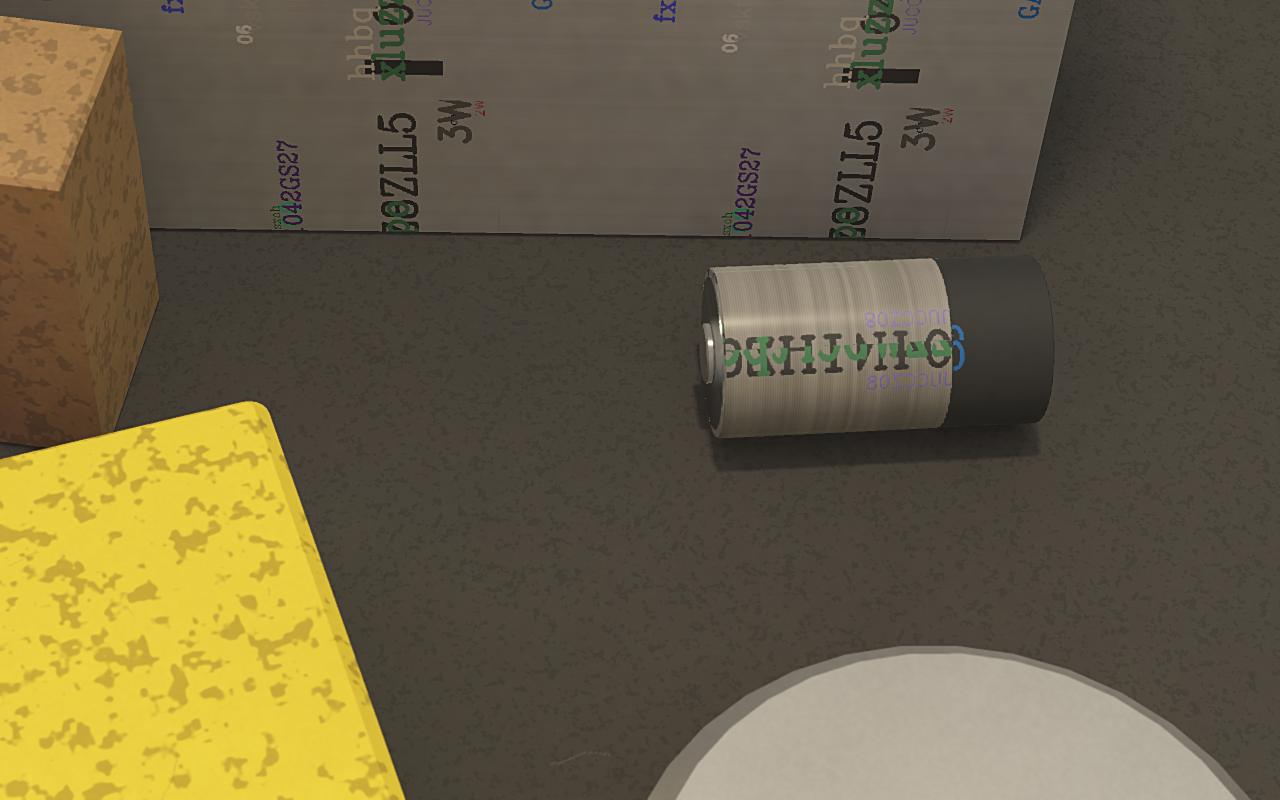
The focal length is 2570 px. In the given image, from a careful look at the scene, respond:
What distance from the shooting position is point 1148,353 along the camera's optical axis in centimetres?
41.2

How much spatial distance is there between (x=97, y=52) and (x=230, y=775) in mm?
111

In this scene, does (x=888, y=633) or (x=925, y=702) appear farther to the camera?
(x=888, y=633)

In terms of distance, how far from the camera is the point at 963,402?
385 millimetres

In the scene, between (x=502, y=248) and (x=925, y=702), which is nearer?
(x=925, y=702)

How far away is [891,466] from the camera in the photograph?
395mm

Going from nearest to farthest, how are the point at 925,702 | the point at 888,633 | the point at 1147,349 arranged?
the point at 925,702 → the point at 888,633 → the point at 1147,349

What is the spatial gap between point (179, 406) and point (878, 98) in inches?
4.66

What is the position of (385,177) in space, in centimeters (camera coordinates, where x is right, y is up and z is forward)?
(-4.1, 3.6, 41.2)

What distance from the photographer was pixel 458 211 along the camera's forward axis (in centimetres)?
41.8

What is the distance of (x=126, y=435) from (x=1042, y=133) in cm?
15.4

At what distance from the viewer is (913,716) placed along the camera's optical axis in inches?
12.72

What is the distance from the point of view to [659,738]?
1.183ft

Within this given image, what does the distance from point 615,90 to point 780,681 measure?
0.364 ft

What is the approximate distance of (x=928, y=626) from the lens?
0.375 metres

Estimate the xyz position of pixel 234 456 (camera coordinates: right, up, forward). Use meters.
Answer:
(-0.054, -0.008, 0.342)

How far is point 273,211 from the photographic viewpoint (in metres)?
0.417

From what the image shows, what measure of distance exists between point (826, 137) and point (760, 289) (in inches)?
1.48

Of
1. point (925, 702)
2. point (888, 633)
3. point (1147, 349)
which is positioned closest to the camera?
point (925, 702)

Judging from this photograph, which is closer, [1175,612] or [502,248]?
[1175,612]

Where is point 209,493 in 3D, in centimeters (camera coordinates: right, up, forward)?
(-5.7, -1.2, 33.8)

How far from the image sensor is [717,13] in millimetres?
387

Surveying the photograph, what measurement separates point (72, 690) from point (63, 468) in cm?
3.5
